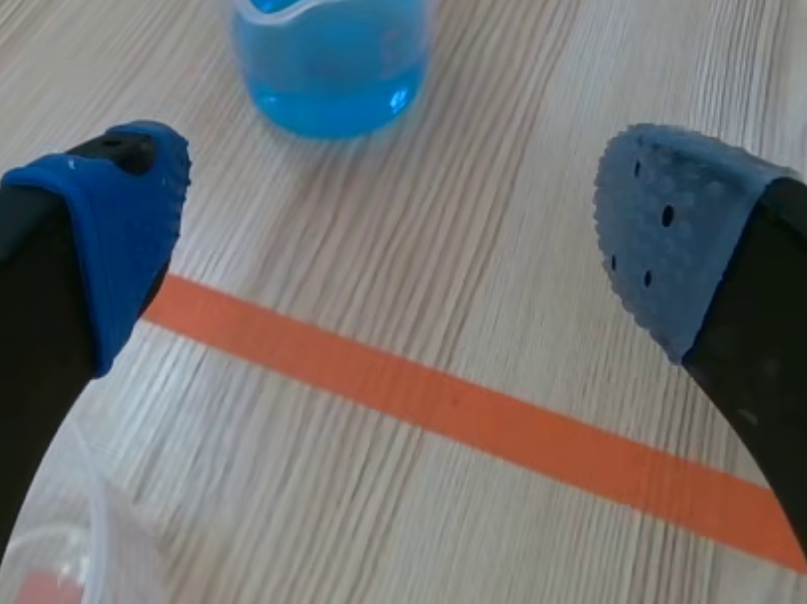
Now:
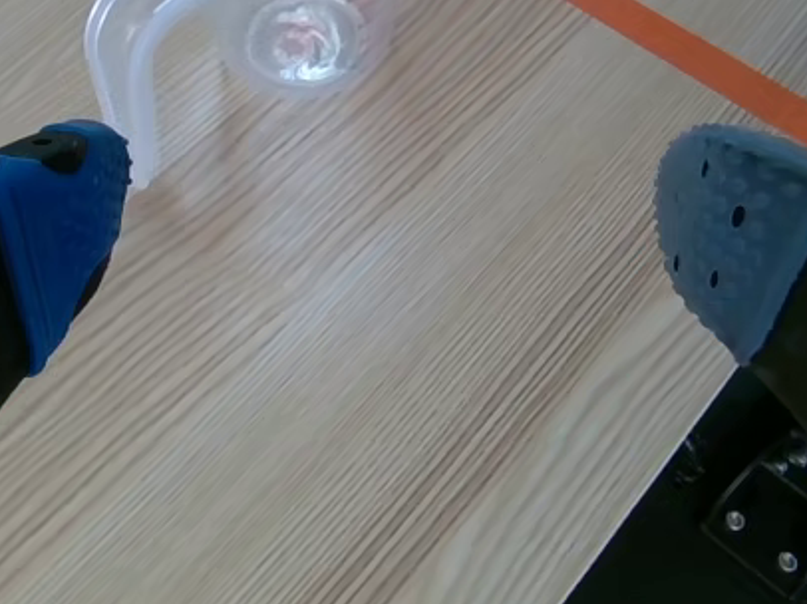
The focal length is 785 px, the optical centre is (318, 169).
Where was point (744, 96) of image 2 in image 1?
[652, 493]
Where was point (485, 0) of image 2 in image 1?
[280, 447]
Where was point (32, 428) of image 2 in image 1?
out of view
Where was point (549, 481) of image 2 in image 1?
out of view
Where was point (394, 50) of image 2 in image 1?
[176, 582]
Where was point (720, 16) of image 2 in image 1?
[578, 367]
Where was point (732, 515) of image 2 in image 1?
out of view
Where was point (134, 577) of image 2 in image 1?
out of view
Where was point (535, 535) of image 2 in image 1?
out of view
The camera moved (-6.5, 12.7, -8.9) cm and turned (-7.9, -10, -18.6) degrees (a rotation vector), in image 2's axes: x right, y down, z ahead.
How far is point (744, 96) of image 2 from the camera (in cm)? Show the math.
Same point in image 1: (652, 493)
Lens distortion: small
Corrected for the turn = (652, 493) rotated by (7.9, 10, 18.6) degrees = (689, 506)
Disparity in y = 506 − 96 = 410 px
Pixels from centre = 506 − 169 = 337 px
Depth = (focal length × move down − pixels from centre × move ahead) / disparity = (785 × 12.7 − 337 × (-8.9)) / 410 = (9969.5 − (-2999.3)) / 410 = 12968.8 / 410 = 31.6 cm
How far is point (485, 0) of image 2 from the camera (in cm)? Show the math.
Same point in image 1: (280, 447)
Lens distortion: small
Corrected for the turn = (280, 447) rotated by (7.9, 10, 18.6) degrees = (348, 328)
Disparity in y = 328 − 0 = 328 px
Pixels from centre = 328 − 169 = 159 px
Depth = (focal length × move down − pixels from centre × move ahead) / disparity = (785 × 12.7 − 159 × (-8.9)) / 328 = (9969.5 − (-1415.1)) / 328 = 11384.6 / 328 = 34.7 cm
